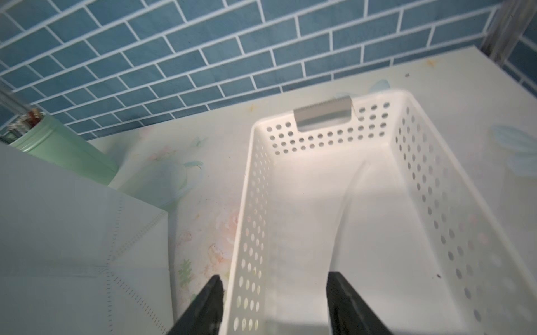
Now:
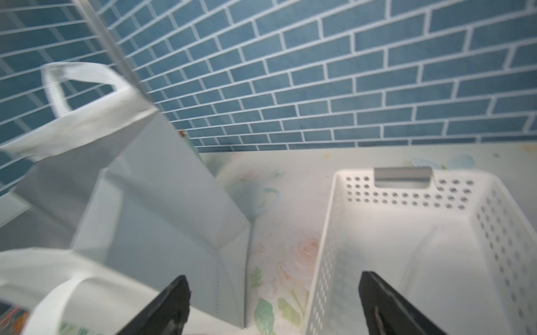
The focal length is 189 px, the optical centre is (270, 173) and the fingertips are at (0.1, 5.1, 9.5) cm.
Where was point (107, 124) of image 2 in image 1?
out of view
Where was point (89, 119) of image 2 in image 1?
out of view
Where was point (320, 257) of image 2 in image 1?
[239, 233]
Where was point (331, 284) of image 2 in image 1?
[266, 254]
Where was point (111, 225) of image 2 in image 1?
out of view
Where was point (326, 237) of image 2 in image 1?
[246, 206]
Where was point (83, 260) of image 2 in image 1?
out of view
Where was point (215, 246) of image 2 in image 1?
[101, 263]
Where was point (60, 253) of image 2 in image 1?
out of view
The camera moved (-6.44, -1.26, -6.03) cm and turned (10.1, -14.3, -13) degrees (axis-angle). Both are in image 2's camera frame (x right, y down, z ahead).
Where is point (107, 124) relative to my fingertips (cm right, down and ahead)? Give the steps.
Match in image 1: out of view, so can't triangulate
Estimated depth ≈ 21.7 cm
Right of the camera ≈ -18.9 cm
Down from the camera ≈ -5.3 cm
Offset = (right, down, depth) − fingertips = (-18.9, -5.3, 21.7) − (0.1, 5.1, 9.5) = (-19.0, -10.4, 12.2) cm
Between the fingers? no
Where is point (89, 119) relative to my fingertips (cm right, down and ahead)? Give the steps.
Match in image 1: out of view, so can't triangulate
Estimated depth ≈ 20.8 cm
Right of the camera ≈ -20.1 cm
Down from the camera ≈ -5.6 cm
Offset = (right, down, depth) − fingertips = (-20.1, -5.6, 20.8) − (0.1, 5.1, 9.5) = (-20.2, -10.7, 11.3) cm
Between the fingers? no
